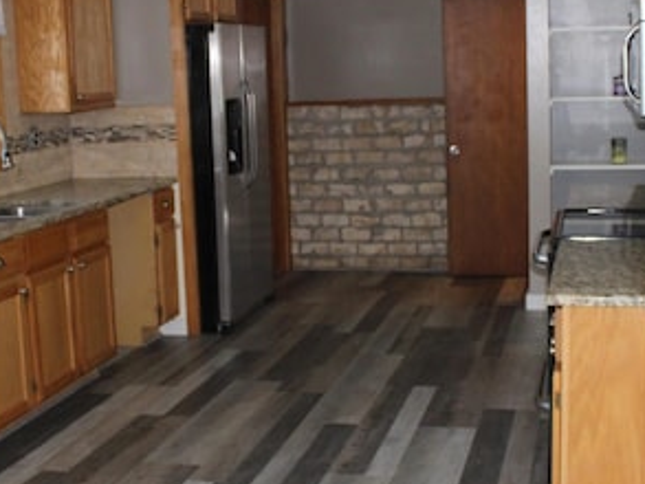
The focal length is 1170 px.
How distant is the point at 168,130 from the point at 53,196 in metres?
0.92

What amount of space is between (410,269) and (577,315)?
17.8 ft

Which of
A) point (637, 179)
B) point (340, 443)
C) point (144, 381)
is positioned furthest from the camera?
point (637, 179)

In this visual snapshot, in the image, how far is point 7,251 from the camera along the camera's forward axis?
4.81m

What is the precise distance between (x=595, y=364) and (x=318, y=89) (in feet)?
18.7

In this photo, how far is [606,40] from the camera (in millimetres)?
6703

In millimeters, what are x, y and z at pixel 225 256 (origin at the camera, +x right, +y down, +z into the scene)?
(-557, 82, 6718)

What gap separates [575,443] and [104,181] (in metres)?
3.94

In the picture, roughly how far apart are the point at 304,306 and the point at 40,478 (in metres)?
3.17

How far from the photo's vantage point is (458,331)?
6656mm

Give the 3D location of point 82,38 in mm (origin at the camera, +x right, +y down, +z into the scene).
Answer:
(-1287, -1092, 6239)

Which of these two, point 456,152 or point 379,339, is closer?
point 379,339

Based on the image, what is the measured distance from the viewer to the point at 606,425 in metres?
3.20

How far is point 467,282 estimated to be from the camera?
810 centimetres

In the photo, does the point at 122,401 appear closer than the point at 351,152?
Yes

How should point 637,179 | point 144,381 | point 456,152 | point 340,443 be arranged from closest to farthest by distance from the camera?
point 340,443 → point 144,381 → point 637,179 → point 456,152

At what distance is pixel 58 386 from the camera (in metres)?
5.32

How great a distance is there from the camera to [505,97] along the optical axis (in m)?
8.08

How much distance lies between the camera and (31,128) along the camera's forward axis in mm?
6283

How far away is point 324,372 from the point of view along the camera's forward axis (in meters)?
5.85

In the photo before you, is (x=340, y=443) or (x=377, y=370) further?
(x=377, y=370)

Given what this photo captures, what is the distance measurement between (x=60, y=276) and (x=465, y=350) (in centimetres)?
218

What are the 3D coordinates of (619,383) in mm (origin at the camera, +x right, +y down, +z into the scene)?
(797, 381, 3175)
